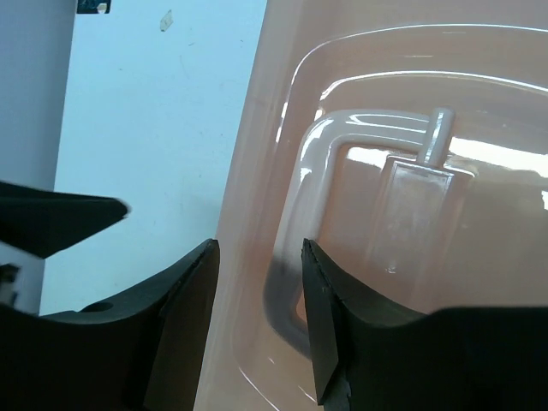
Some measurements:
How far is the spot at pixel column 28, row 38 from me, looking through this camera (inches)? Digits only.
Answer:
24.1
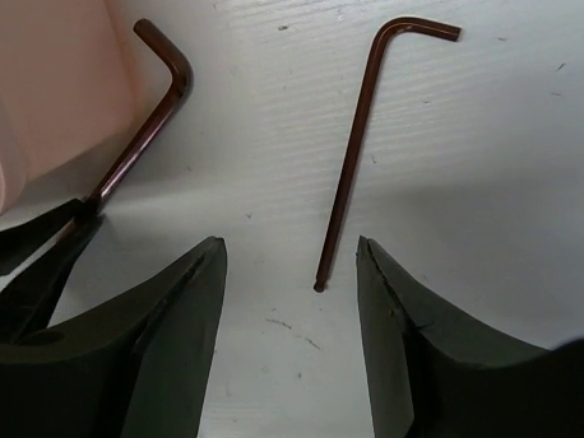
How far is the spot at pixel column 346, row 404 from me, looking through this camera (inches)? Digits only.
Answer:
11.8
